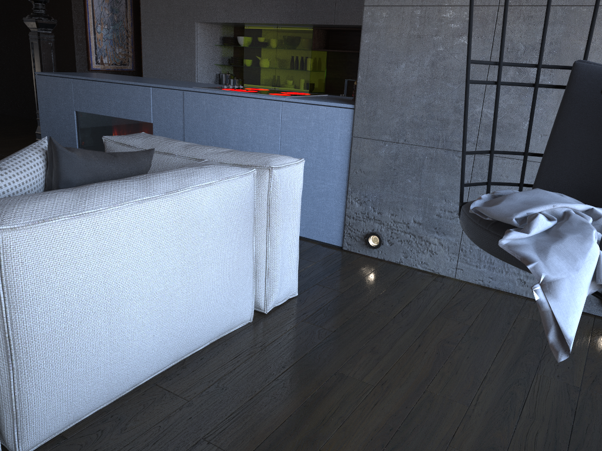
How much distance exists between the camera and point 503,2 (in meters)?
2.33

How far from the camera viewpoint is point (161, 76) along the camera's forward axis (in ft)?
21.9

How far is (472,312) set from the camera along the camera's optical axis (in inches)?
94.3

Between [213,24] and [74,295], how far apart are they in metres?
5.74

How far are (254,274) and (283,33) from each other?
4532mm

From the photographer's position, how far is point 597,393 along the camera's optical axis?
1841 mm

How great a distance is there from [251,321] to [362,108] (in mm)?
1329

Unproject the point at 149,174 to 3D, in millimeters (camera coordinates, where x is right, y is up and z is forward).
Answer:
(-516, 187, 1778)

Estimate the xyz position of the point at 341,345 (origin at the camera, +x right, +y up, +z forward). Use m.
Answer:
(0.16, -0.46, 2.05)

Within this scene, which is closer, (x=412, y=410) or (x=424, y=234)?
(x=412, y=410)

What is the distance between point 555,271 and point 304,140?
2.18 m

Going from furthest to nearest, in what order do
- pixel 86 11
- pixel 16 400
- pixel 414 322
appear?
pixel 86 11 → pixel 414 322 → pixel 16 400

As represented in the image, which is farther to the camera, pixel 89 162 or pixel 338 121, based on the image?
pixel 338 121

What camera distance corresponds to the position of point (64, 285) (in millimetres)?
1354

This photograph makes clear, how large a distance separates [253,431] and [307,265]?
53.5 inches

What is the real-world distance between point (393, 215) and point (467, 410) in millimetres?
1334

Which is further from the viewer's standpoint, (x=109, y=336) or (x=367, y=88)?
(x=367, y=88)

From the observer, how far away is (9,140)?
5.92m

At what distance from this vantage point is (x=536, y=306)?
250 cm

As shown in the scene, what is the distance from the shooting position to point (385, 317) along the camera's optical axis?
2294mm

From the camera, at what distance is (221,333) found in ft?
6.68

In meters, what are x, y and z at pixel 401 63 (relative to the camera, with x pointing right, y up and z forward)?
(0.51, 0.84, 2.64)

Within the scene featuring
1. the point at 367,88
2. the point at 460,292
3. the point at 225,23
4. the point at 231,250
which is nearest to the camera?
the point at 231,250
